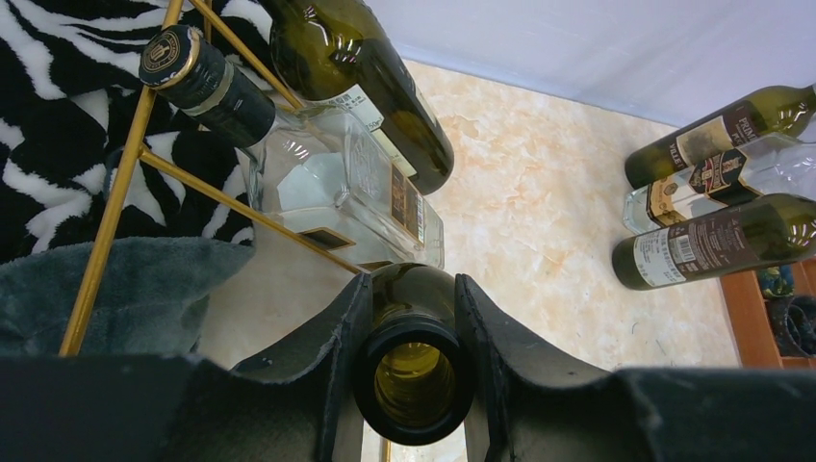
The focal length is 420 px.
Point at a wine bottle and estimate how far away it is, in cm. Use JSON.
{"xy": [757, 235], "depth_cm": 41.4}
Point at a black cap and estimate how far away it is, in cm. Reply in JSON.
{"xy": [185, 69], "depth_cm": 15.4}
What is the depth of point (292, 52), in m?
0.25
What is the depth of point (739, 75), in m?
0.66
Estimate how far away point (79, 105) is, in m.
0.28
